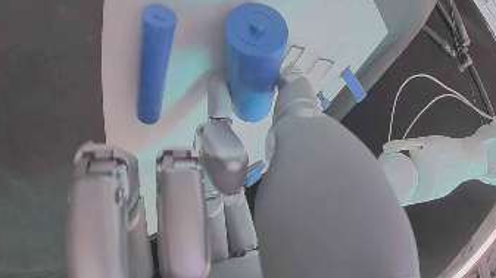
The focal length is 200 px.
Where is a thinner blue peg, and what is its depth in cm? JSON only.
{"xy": [156, 59], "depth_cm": 7.3}
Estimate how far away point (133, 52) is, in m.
0.079
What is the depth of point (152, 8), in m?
0.067
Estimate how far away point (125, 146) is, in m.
0.116
